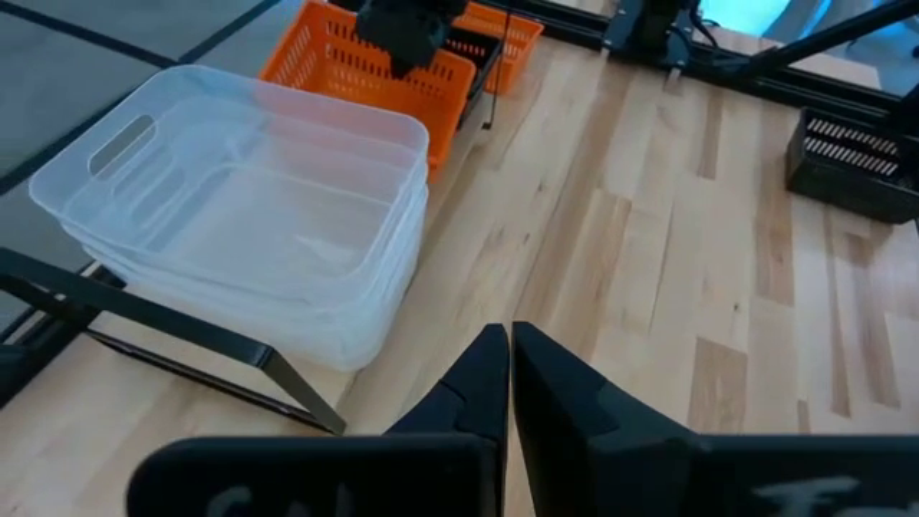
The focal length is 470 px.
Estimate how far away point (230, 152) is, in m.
0.384
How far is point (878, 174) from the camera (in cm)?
59.2
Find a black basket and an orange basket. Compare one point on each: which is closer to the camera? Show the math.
Black basket: pixel (830, 170), depth ≈ 52.8 cm
Orange basket: pixel (326, 63), depth ≈ 45.8 cm
Comparison: 45.8 < 52.8
Closer to the camera: orange basket
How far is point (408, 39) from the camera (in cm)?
32.2
